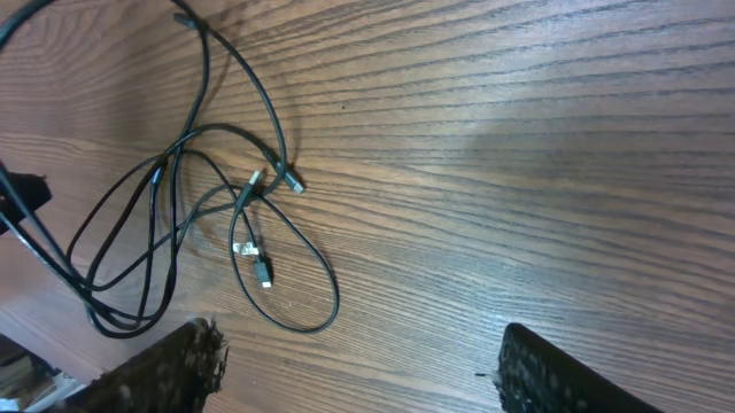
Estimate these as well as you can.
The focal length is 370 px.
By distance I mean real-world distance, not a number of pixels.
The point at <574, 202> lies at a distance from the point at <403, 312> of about 13.7 cm.
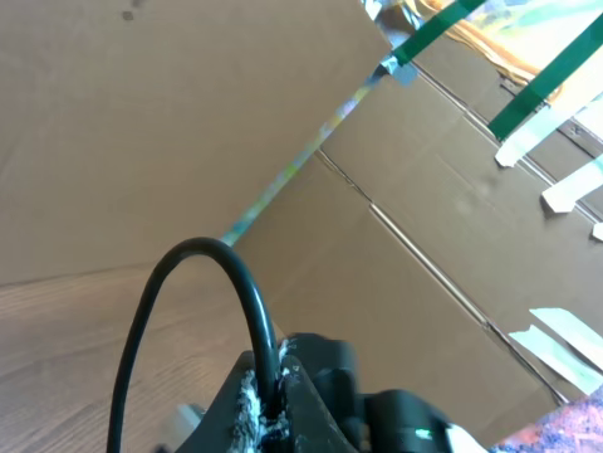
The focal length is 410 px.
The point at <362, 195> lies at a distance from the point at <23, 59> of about 79.7 cm.
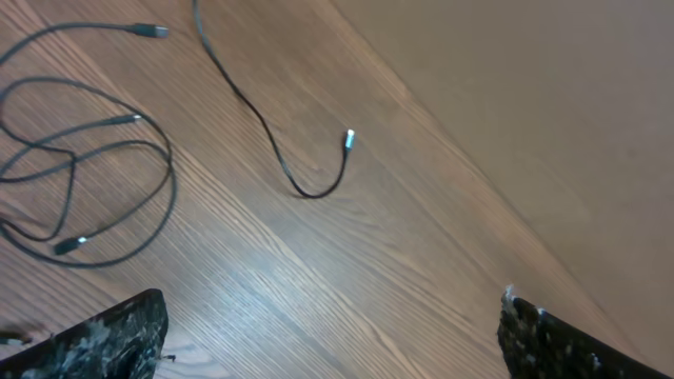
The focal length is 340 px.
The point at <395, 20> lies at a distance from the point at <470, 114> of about 20.8 cm.
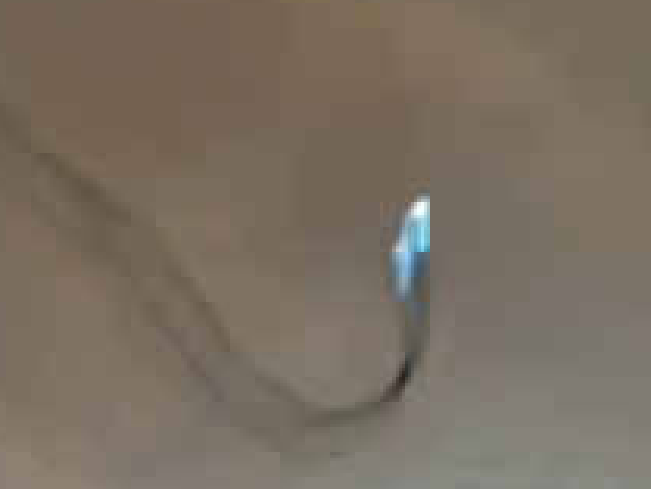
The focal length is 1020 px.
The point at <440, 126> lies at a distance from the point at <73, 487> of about 29.4 cm.
